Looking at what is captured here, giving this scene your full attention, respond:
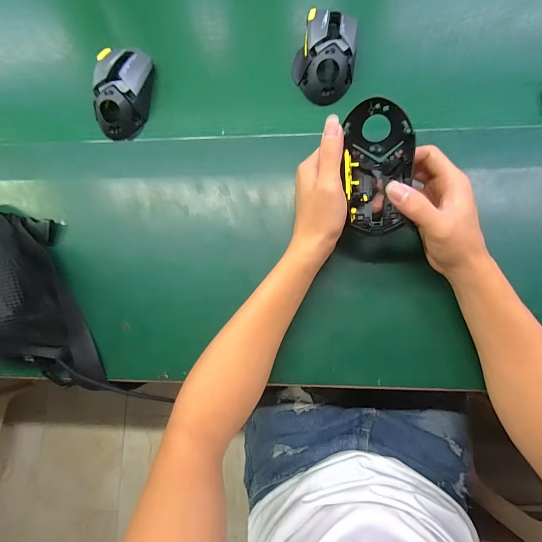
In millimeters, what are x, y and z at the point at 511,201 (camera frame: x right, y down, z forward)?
(275, -79, 351)

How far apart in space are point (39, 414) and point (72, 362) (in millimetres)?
958

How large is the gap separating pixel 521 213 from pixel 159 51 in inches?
43.56

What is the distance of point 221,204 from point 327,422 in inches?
13.32

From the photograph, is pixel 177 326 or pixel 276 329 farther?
pixel 177 326

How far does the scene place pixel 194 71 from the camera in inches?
42.06

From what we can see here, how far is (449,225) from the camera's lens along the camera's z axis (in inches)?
10.24

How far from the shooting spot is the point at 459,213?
0.889 feet

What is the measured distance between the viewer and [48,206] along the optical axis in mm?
394

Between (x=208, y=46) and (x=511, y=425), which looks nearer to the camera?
(x=511, y=425)

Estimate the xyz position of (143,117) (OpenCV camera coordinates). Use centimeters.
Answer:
(-16.4, -19.8, 39.5)

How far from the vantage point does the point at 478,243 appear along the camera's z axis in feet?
0.917

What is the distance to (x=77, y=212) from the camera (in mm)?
391

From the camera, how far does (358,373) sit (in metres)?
0.351

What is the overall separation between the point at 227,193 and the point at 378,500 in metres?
0.404

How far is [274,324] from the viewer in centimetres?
31.1

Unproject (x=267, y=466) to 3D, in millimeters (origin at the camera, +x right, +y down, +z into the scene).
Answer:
(-5, 288, 453)

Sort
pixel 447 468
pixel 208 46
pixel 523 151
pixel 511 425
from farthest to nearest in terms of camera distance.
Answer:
pixel 208 46
pixel 447 468
pixel 523 151
pixel 511 425

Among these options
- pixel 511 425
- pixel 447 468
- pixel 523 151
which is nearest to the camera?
pixel 511 425

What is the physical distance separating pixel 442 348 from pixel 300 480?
0.830ft

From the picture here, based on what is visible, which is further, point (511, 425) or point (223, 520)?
point (511, 425)

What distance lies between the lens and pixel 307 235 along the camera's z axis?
0.293 meters

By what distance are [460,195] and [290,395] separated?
1.137 feet
